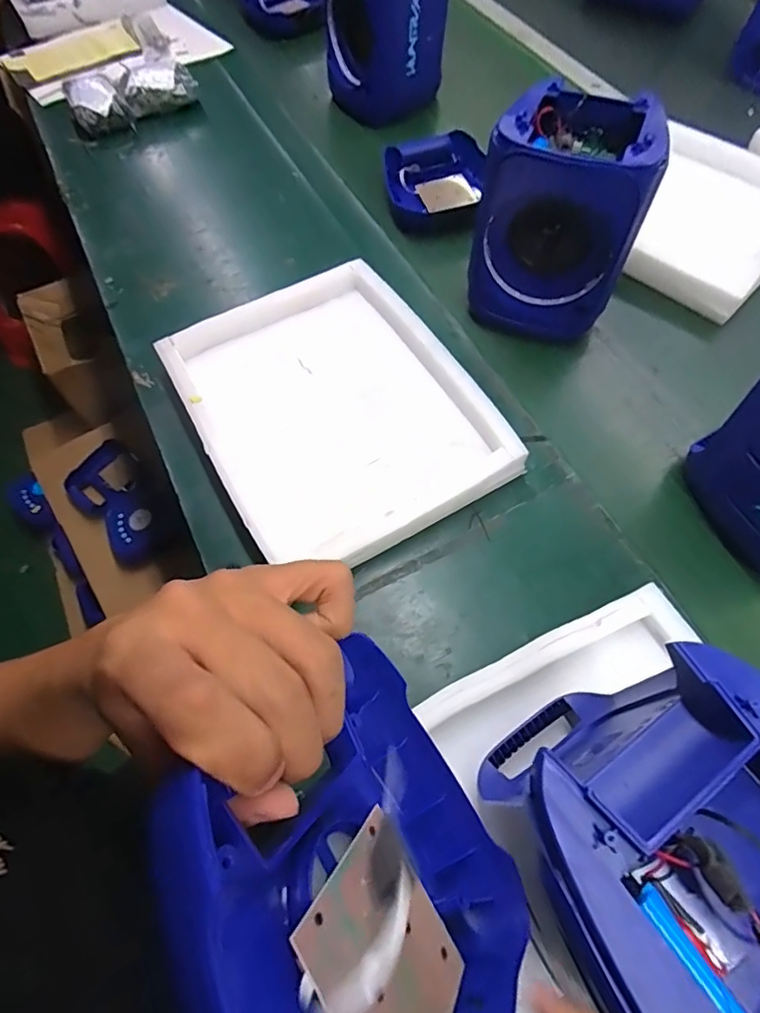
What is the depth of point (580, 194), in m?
0.542
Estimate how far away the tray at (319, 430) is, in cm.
58.9
